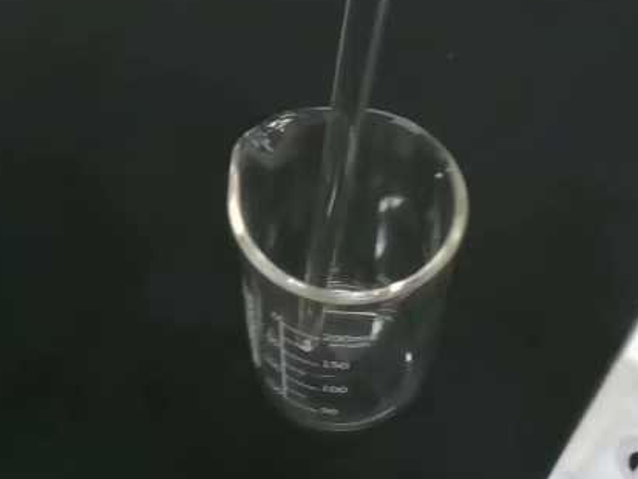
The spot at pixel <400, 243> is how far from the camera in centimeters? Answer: 30.6 centimetres
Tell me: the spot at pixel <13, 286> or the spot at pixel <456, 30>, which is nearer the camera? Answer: The spot at pixel <13, 286>
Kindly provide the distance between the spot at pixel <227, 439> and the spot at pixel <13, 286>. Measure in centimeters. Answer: 10.3 centimetres
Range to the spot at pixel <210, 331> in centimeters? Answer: 34.9 centimetres
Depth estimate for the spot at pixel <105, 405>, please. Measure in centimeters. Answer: 33.3 centimetres
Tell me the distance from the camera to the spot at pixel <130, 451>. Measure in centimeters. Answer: 32.3 centimetres
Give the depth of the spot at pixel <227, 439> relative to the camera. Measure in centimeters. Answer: 32.6 centimetres
